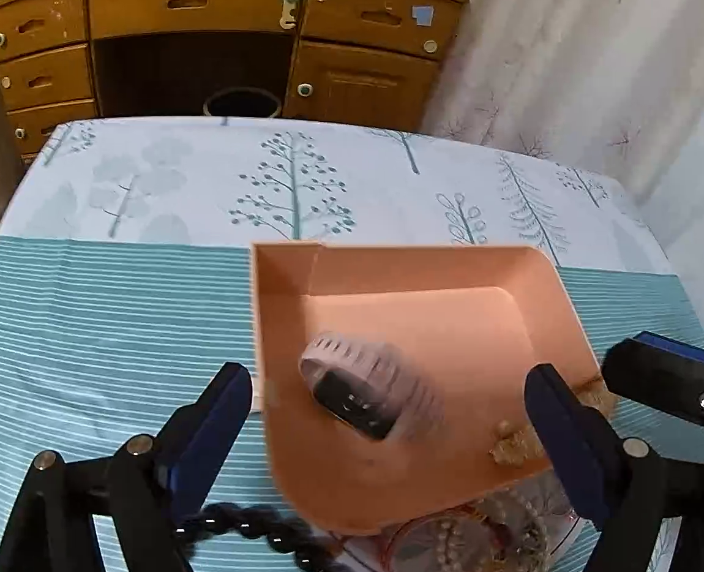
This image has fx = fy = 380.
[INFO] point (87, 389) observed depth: 16.1cm
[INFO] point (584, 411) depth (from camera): 7.8cm
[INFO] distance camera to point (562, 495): 17.6cm
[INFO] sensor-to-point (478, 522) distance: 15.7cm
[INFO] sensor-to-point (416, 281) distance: 22.3cm
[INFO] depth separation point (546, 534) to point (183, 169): 9.5cm
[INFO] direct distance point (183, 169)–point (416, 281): 19.0cm
